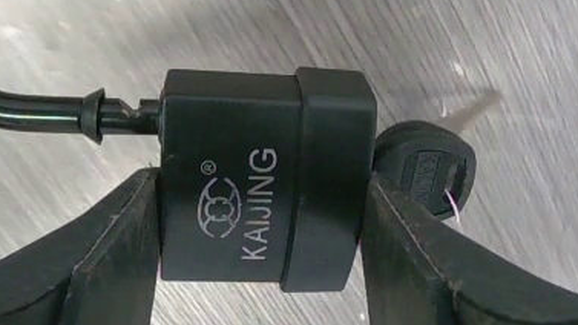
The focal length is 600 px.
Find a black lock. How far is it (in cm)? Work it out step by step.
Pixel: (267, 152)
Edges: (160, 179), (367, 179)
Size in the image = 367 - 160 = 207 px
Physical size ≈ 4.7 cm
Distance = focal length × physical size / size in the image = 600 × 4.7 / 207 = 13.6 cm
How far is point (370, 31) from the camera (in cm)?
21.2
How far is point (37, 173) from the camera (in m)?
0.218
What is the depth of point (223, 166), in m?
0.135
